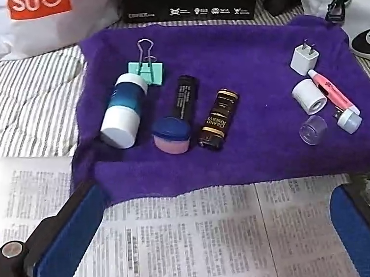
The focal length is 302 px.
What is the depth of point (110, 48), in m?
0.36
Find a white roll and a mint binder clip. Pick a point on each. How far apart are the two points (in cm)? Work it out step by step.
White roll: at (309, 96), depth: about 32.4 cm
Mint binder clip: at (147, 69), depth: about 34.8 cm
Gap across the image: about 18.8 cm
Depth gap = 34.8 - 32.4 = 2.4 cm
Straight-line distance = sqrt(gap across the image^2 + depth gap^2) = sqrt(18.8^2 + 2.4^2) = 19.0 cm
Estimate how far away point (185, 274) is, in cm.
21.6
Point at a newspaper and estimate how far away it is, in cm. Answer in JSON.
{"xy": [202, 258], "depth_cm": 22.7}
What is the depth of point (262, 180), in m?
0.28
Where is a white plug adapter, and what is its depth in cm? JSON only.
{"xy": [304, 58], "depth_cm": 36.9}
